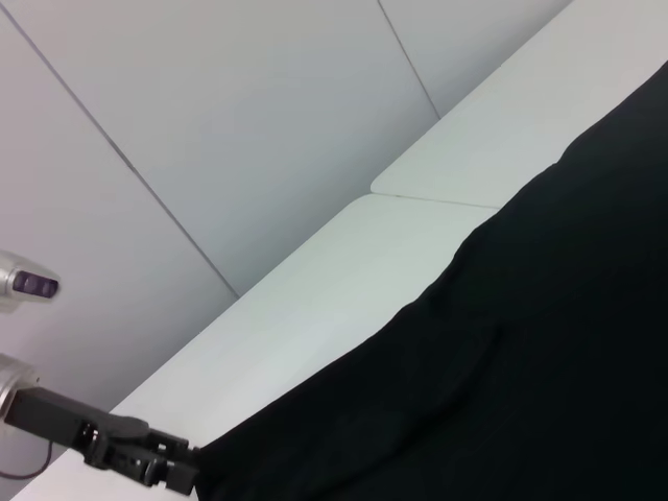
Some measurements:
Depth-wise, which is further back, the spot at pixel (189, 282) or the spot at pixel (144, 439)?
Between the spot at pixel (189, 282) and the spot at pixel (144, 439), the object deeper in the scene is the spot at pixel (189, 282).
As seen in the photo, which lies farther from the camera: the spot at pixel (453, 448) or the spot at pixel (565, 23)?
Out of the spot at pixel (453, 448) and the spot at pixel (565, 23), the one further from the camera is the spot at pixel (565, 23).
From where this photo was taken, how far away is the spot at pixel (462, 32)?
The z-distance from the camera to the spot at pixel (462, 32) is 35.6 inches.
I need the actual distance from the spot at pixel (462, 32) to the spot at pixel (453, 448), not the on-screen one.
A string stretched from the spot at pixel (462, 32) to the spot at pixel (453, 448) would measure 26.7 inches.
Say how far the spot at pixel (565, 23) is from the spot at pixel (647, 261).
The straight-line distance between the spot at pixel (565, 23) and the spot at pixel (647, 261) is 22.7 inches.
Order the spot at pixel (647, 261) and the spot at pixel (152, 130) by distance to the camera: which is closest?
Looking at the spot at pixel (647, 261) and the spot at pixel (152, 130), the camera sits closer to the spot at pixel (647, 261).
